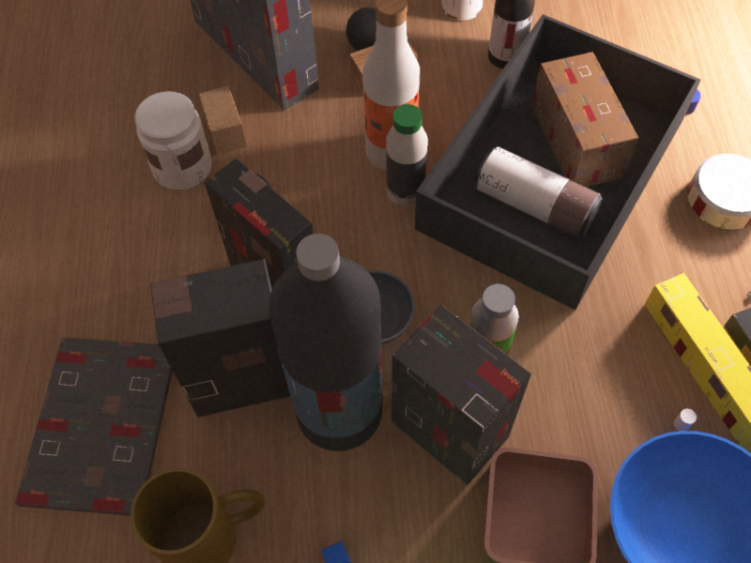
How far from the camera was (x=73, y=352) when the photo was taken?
0.925 metres

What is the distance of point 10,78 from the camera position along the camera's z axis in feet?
3.683

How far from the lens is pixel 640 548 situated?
2.692 ft

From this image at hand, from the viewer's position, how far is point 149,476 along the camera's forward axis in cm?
86.9

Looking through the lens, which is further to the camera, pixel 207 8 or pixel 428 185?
pixel 207 8

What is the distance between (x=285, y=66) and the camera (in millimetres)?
1031

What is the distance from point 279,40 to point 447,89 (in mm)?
228

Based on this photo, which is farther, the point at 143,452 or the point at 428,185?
the point at 428,185

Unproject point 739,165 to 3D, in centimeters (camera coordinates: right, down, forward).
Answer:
(40.9, -13.0, 99.8)

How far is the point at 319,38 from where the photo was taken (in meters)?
1.148

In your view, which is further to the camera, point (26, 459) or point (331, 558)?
point (26, 459)

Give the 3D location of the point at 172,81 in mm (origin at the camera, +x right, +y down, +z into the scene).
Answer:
(-256, -252, 1117)

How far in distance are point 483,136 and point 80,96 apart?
0.503m

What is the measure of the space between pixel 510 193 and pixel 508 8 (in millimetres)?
229

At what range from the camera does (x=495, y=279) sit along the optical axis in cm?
97.2

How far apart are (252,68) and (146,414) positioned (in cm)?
45.0

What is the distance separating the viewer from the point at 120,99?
110.3 cm
